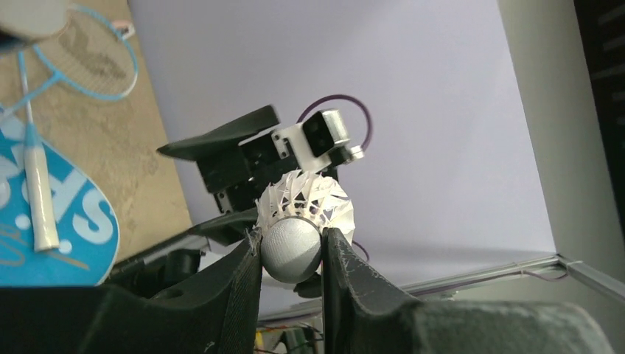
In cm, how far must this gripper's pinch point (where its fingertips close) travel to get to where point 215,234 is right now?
16.7

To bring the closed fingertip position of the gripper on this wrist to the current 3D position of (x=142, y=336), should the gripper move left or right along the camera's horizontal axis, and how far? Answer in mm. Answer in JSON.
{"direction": "left", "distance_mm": 19}

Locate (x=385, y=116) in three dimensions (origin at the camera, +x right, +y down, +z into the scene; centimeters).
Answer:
(17.7, -16.7, 82.7)

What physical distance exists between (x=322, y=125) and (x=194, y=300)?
272mm

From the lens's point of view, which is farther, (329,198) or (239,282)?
(329,198)

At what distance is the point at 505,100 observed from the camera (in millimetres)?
771

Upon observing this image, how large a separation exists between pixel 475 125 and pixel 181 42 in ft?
2.745

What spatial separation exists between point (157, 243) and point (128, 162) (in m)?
0.200

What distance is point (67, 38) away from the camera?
0.621 m

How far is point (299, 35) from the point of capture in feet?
2.792

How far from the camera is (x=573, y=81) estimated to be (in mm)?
1952

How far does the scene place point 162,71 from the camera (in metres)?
0.922

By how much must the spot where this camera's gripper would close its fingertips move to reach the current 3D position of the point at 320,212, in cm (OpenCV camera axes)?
(0.9, -0.9, 0.7)

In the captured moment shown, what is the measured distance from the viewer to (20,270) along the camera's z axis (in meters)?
0.444

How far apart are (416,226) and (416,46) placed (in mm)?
460

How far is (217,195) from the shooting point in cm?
33.7

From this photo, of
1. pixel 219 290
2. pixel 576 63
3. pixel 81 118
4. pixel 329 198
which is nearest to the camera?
pixel 219 290

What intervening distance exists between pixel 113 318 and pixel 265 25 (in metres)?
0.942

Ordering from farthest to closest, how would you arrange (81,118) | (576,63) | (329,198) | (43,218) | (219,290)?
1. (576,63)
2. (81,118)
3. (43,218)
4. (329,198)
5. (219,290)

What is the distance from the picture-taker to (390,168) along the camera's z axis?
83.5 centimetres

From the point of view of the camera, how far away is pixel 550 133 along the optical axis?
6.533 feet

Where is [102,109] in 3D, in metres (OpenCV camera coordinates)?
(-0.466, -0.153, 0.681)

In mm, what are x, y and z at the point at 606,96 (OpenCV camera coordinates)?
(1784, -516, 1930)

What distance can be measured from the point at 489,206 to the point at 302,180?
77.7cm

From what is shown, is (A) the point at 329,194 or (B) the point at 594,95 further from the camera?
(B) the point at 594,95

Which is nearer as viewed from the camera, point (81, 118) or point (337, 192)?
point (337, 192)

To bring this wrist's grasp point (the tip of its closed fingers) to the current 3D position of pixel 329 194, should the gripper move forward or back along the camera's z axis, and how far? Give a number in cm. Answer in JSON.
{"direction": "forward", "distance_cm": 2.1}
